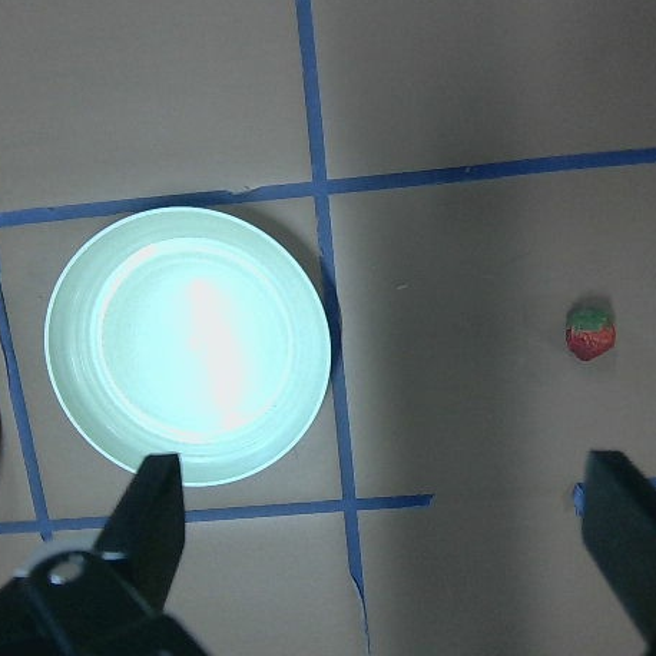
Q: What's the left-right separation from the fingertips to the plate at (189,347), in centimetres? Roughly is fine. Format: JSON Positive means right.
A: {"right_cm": -12}
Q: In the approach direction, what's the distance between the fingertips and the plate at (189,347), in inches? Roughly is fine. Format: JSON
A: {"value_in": 12}
